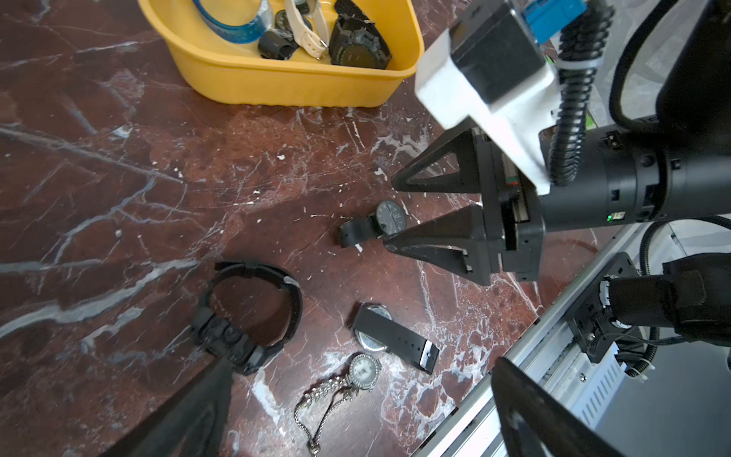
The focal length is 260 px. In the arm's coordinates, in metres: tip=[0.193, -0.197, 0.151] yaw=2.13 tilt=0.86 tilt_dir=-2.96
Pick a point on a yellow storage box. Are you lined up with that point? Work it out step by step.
Yellow storage box: pixel (276, 82)
Going straight down, the gripper lands at: (299, 339)
Error right in the image ≈ -0.041 m
Error up in the image ≈ 0.200 m
Image right, in the arm's axes = (cos(yaw), sin(yaw)) = (cos(2.13), sin(2.13)) = (-0.531, 0.848)
Image up, in the arm's axes = (-sin(yaw), cos(yaw)) = (-0.848, -0.531)
Move = error right · image right + error up · image up = -0.041 · (-0.531, 0.848) + 0.200 · (-0.848, -0.531) = (-0.148, -0.141) m
New position = tip + move = (0.193, -0.197) + (-0.148, -0.141) = (0.045, -0.338) m
Length of the move = √((-0.148)² + (-0.141)²) = 0.204 m
Lined up (within 0.02 m)? 0.204 ≥ 0.02, so no
